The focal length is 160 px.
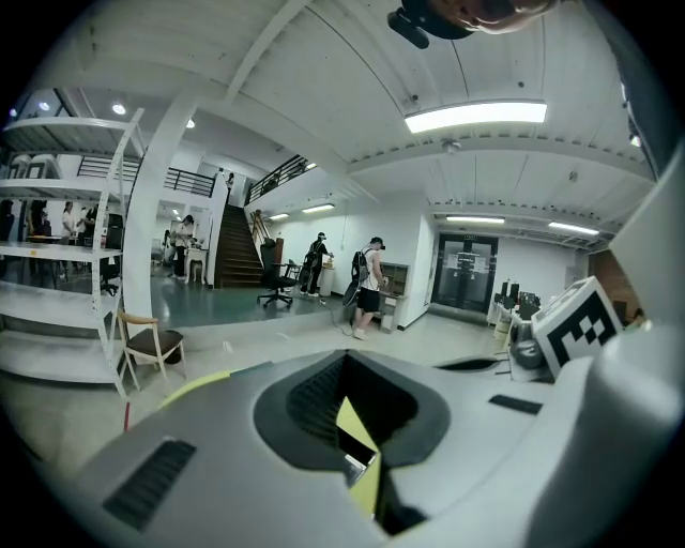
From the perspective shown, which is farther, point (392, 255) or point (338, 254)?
point (338, 254)

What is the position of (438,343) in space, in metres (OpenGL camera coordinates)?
(1.664, -1.224, -2.436)

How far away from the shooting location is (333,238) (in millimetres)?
4124

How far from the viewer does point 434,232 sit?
3.771m

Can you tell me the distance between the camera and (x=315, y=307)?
2795 millimetres

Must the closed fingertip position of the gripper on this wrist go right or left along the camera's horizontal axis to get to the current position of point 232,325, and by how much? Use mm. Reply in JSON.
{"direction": "left", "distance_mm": 1247}

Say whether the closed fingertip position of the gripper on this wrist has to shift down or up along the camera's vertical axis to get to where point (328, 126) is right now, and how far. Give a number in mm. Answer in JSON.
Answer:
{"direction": "up", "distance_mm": 1845}

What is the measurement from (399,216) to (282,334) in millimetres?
2980

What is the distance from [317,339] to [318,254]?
1.815m

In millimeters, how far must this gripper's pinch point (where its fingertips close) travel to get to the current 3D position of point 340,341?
2290

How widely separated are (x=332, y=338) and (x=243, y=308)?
1358 millimetres

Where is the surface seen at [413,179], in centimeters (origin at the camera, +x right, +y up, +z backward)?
(123.0, 163.2, -243.1)

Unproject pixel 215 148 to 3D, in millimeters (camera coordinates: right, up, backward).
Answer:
(-4259, 4195, -3716)

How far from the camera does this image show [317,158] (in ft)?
6.498

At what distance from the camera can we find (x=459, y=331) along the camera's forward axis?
3.046 meters

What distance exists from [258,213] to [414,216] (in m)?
4.282

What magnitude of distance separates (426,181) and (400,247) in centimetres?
130.6

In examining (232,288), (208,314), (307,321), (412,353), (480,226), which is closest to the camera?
(208,314)

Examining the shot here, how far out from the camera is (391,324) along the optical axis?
2.684 m

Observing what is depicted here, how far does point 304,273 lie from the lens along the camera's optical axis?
135.28 inches

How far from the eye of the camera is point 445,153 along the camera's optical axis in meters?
1.409

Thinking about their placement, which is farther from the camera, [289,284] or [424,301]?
[424,301]

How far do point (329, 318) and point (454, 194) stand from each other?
10.860ft

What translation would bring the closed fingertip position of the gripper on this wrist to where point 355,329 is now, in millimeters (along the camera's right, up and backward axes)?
(201, -844, -2371)

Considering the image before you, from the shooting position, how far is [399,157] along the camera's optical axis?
1.776 metres

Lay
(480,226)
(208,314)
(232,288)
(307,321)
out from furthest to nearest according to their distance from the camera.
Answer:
1. (480,226)
2. (232,288)
3. (307,321)
4. (208,314)

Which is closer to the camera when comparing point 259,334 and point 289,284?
point 259,334
